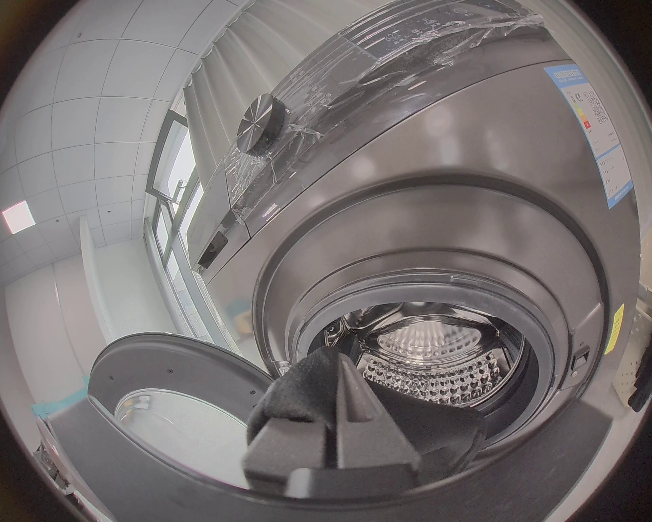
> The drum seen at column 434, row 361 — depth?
Looks like 15.3 inches.
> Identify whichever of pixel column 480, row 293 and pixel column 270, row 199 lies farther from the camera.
Pixel column 270, row 199, it's more distant.
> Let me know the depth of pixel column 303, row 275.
It's roughly 6.9 inches from the lens.
